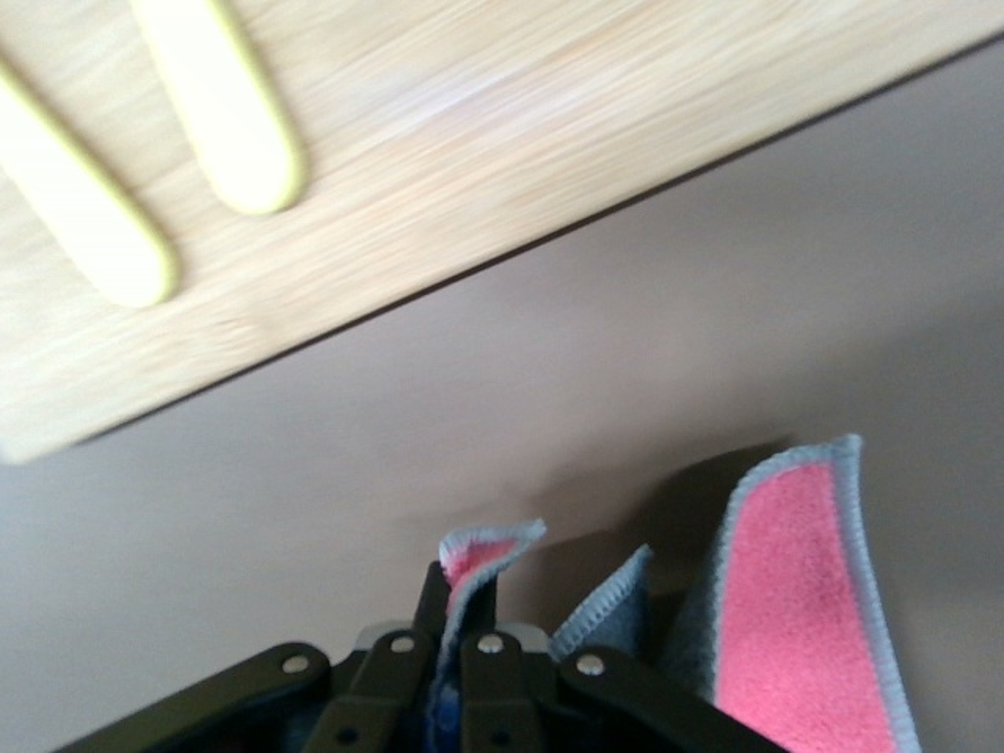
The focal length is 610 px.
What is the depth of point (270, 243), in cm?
15.7
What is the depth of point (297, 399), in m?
0.179
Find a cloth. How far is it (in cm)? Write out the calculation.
Location: (800, 603)
Opposite edges: (670, 635), (879, 594)
Apparent size = sqrt((879 - 670)^2 + (635 - 594)^2) = 213 px
Actual size: about 5.5 cm
Distance from the camera = focal length * actual size / apparent size = 610 * 5.5 / 213 = 15.8 cm
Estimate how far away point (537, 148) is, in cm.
14.0
